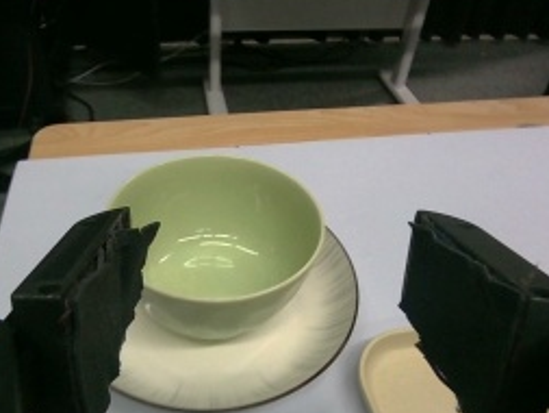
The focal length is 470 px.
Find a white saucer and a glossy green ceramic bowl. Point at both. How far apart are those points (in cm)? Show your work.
White saucer: pixel (185, 374), depth ≈ 26.4 cm
Glossy green ceramic bowl: pixel (233, 253), depth ≈ 32.2 cm
Offset across the image ≈ 7.1 cm
Depth offset = 32.2 - 26.4 = 5.8 cm
Distance = √(offset across the image² + depth offset²) = √(7.1² + 5.8²) = 9.2 cm
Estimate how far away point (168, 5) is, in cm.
186.7
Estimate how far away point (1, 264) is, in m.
0.329
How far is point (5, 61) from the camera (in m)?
1.323
